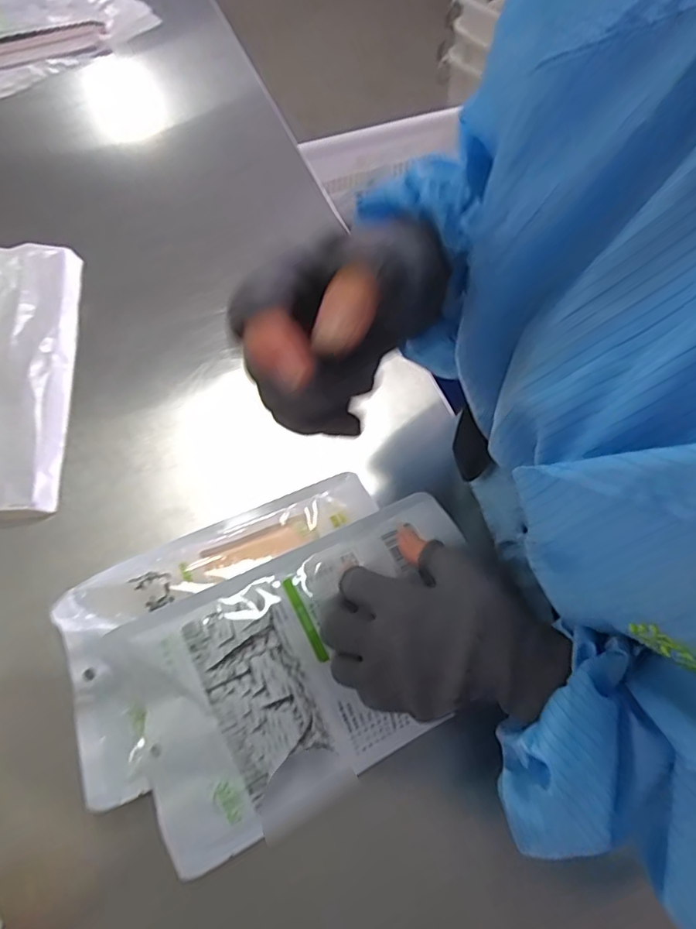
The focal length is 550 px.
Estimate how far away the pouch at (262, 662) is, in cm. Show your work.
Edges: (124, 691), (464, 539)
True size: about 25.8 cm
Size in pixels = sqrt((464 - 124)^2 + (691 - 539)^2) = 372 px
Depth = focal length * true size / size in pixels = 550 * 25.8 / 372 = 38.1 cm
